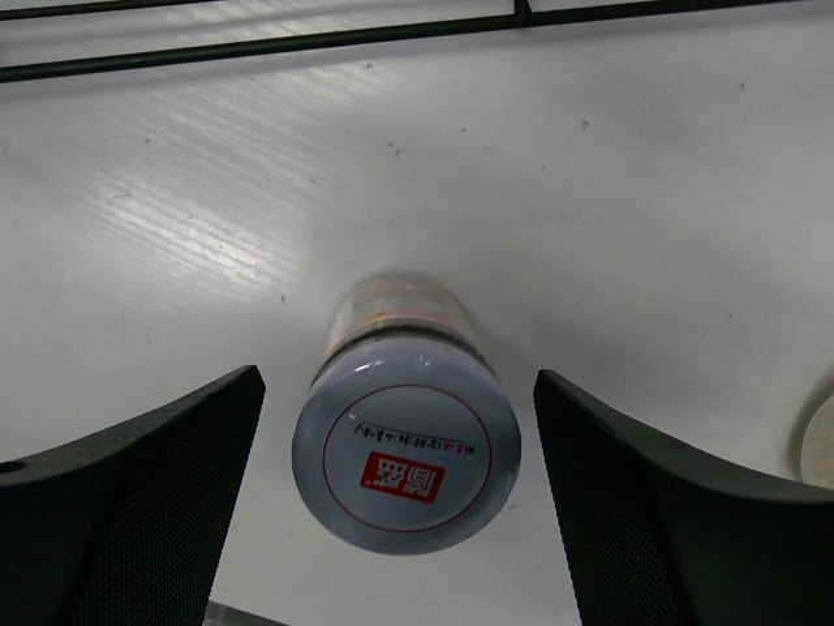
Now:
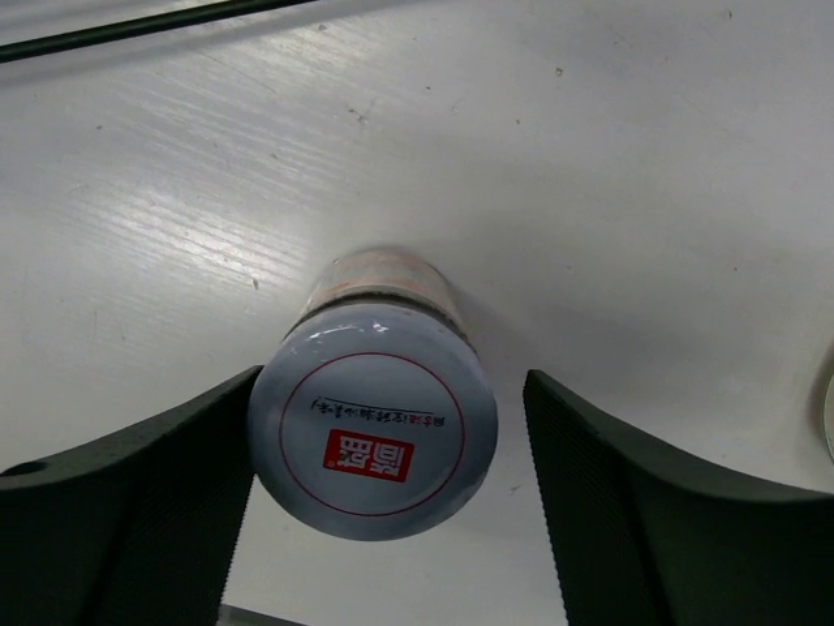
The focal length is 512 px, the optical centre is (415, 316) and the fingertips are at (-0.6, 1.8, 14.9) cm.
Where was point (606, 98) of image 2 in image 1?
[626, 152]
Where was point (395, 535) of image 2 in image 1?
[420, 550]
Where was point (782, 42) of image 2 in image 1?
[786, 111]
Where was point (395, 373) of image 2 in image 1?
[434, 404]
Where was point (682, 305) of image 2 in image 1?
[679, 343]
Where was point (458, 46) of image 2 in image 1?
[494, 93]
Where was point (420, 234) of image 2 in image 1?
[442, 261]
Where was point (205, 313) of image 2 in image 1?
[231, 323]
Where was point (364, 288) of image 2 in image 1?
[402, 321]
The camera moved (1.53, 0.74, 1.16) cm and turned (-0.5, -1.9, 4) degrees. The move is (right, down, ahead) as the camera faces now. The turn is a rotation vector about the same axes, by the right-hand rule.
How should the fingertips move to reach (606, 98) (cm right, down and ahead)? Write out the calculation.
In image 1: (626, 152)
Lens distortion: small
With the camera's turn undone = (626, 152) rotated by (0.5, 1.9, -4) degrees = (634, 130)
Disparity in y = 130 - 98 = 32 px
Pixels from centre = 130 - 316 = -186 px
Depth = (focal length × move down - pixels from centre × move ahead) / disparity = (512 × 0.74 - (-186) × 1.16) / 32 = (378.88 - (-215.76)) / 32 = 594.64 / 32 = 18.6 cm
Right of the camera = (x - centre x) × depth / focal length = (606 - 415) × 18.6 / 512 = 6.9 cm
Down from the camera = (y - centre y) × depth / focal length = (98 - 316) × 18.6 / 512 = -7.9 cm
Offset = (right, down, depth) - fingertips = (6.9, -7.9, 18.6) - (-0.6, 1.8, 14.9) = (7.5, -9.7, 3.7) cm
Would the fingertips close on that exact spot? no
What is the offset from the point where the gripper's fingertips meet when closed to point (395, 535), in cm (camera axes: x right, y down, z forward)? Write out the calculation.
In image 1: (420, 550)
Lens distortion: small
With the camera's turn undone = (420, 550) rotated by (0.5, 1.9, -4) degrees = (453, 543)
Disparity in x = 453 - 395 = 58 px
Pixels from centre = 453 - 415 = 38 px
Depth = (focal length × move right - pixels from centre × move ahead) / disparity = (512 × 1.53 - 38 × 1.16) / 58 = (783.36 - 44.08) / 58 = 739.28 / 58 = 12.7 cm
Right of the camera = (x - centre x) × depth / focal length = (395 - 415) × 12.7 / 512 = -0.5 cm
Down from the camera = (y - centre y) × depth / focal length = (535 - 316) × 12.7 / 512 = 5.4 cm
Offset = (right, down, depth) - fingertips = (-0.5, 5.4, 12.7) - (-0.6, 1.8, 14.9) = (0.1, 3.6, -2.2) cm
Would the fingertips close on that exact spot? maybe
